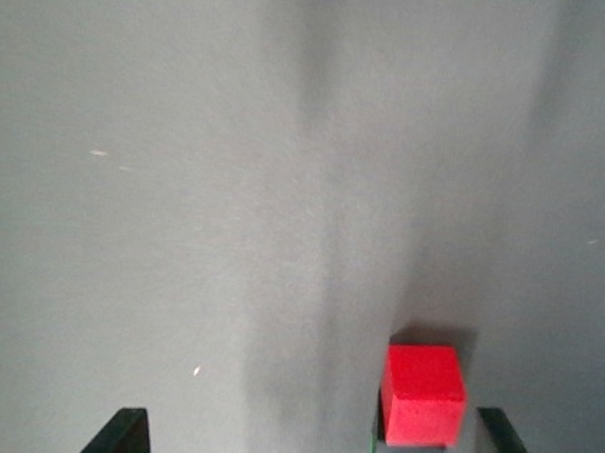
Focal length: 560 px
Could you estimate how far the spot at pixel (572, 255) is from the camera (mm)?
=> It's about 255mm away.
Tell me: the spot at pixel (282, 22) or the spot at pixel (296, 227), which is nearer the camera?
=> The spot at pixel (282, 22), I think.
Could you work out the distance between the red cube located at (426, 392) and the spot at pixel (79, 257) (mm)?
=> It comes to 185mm.
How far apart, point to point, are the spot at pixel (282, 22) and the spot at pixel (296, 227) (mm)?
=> Around 93mm.
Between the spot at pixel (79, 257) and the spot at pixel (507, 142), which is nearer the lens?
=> Looks like the spot at pixel (507, 142).
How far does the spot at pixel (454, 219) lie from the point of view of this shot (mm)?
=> Approximately 254mm.
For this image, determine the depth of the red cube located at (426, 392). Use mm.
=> Approximately 254mm.
